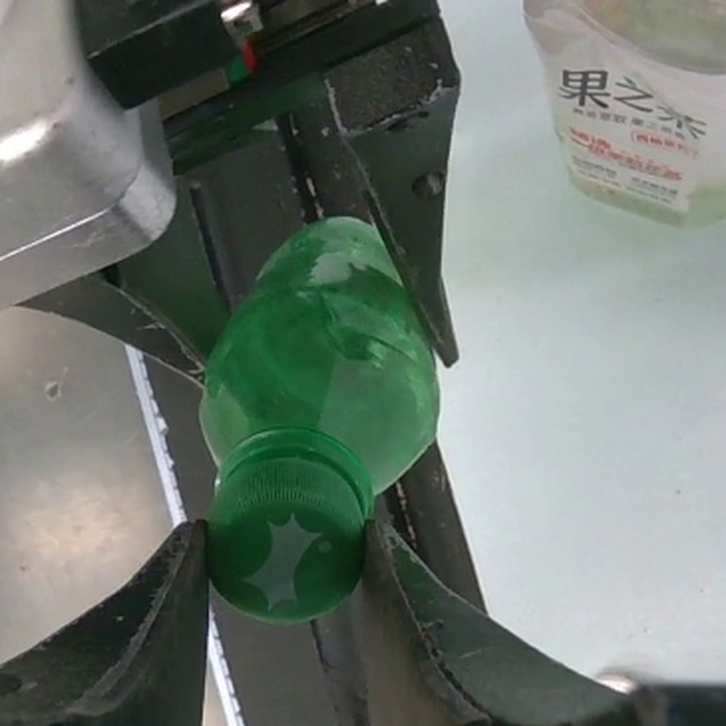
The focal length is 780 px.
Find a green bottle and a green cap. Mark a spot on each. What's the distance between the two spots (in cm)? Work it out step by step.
Green bottle: pixel (321, 382), depth ≈ 17.4 cm
Green cap: pixel (291, 508), depth ≈ 13.7 cm
Offset in the image plane ≈ 2.6 cm
Depth offset = 17.4 − 13.7 = 3.7 cm
Distance = √(offset in the image plane² + depth offset²) = √(2.6² + 3.7²) = 4.5 cm
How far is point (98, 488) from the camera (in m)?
0.474
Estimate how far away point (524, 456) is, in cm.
38.2
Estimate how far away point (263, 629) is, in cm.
43.4
